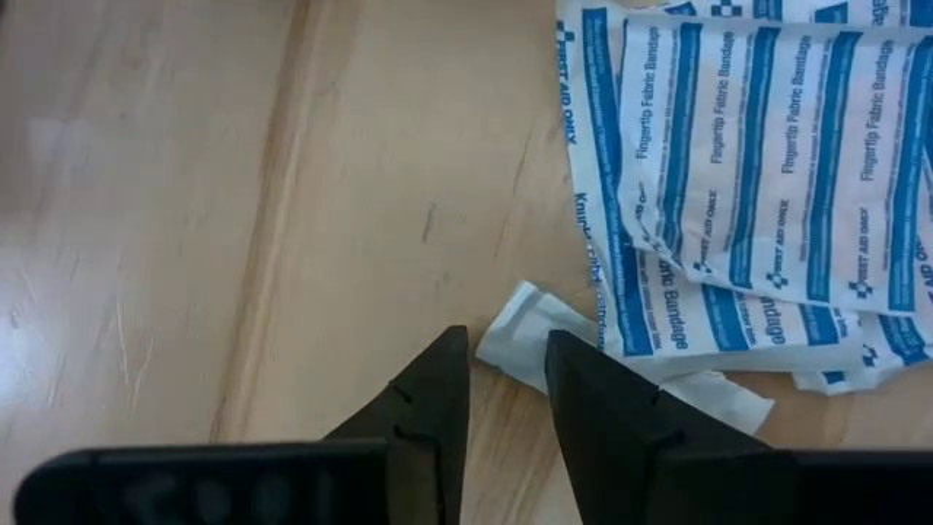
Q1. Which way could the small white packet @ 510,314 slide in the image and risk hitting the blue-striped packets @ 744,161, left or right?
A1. Right

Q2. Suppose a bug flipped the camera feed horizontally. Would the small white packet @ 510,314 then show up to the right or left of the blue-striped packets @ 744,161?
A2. Right

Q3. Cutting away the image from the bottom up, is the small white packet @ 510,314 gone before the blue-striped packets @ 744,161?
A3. Yes

